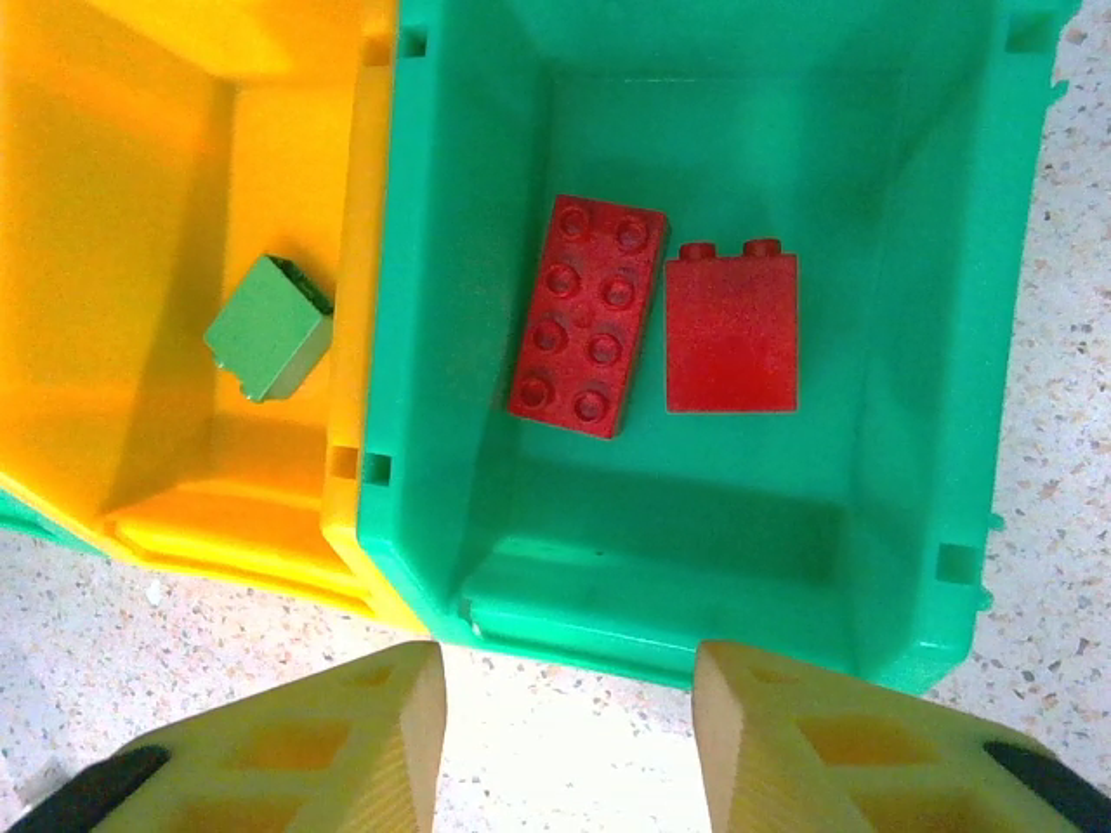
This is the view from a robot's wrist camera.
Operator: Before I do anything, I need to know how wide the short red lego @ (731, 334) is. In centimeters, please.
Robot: 3 centimetres
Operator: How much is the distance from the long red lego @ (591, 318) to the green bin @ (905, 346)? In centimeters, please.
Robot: 8 centimetres
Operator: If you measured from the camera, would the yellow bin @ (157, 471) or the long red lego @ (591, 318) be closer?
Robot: The long red lego
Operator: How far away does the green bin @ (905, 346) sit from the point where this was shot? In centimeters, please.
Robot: 15 centimetres
